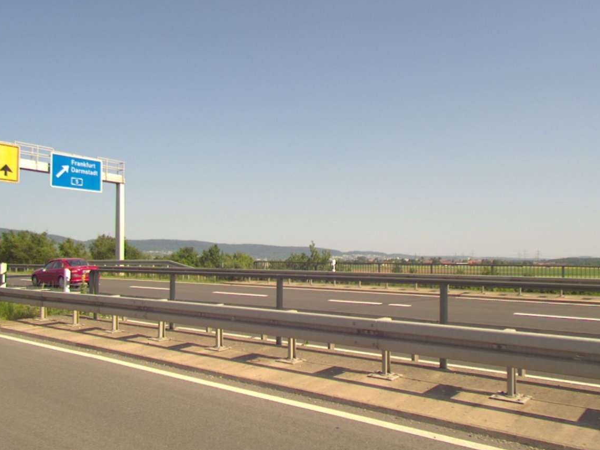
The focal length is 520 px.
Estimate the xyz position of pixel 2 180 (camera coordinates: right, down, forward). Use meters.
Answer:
(-17.03, -2.47, 29.56)

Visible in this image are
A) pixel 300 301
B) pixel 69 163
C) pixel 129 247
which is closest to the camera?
pixel 300 301

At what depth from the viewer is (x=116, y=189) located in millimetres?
36197

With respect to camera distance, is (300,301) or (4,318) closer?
(4,318)

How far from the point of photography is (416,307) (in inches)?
633

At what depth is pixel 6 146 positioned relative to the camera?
29857mm

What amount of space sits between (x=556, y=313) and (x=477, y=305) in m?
2.52

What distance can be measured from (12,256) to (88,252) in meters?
10.5

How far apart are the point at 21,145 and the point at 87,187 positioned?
4.69m

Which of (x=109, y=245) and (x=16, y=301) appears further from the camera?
(x=109, y=245)

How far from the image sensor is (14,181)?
30.1 metres

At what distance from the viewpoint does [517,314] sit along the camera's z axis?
1412 cm

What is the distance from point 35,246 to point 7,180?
23.1 metres

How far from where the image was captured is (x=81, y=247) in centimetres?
5046

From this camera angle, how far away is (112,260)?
4093 centimetres

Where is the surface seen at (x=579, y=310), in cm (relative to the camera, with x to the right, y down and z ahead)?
(786, 236, 1487)

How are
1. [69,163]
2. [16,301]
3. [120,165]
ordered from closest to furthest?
[16,301] → [69,163] → [120,165]

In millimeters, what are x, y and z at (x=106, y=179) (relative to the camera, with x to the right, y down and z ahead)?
(-13154, -2996, 35246)

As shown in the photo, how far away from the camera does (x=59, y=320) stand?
10416 millimetres

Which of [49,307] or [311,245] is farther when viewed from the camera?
[311,245]

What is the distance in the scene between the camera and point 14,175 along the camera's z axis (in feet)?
98.8

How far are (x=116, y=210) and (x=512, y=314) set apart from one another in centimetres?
2894

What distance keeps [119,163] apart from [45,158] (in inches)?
200
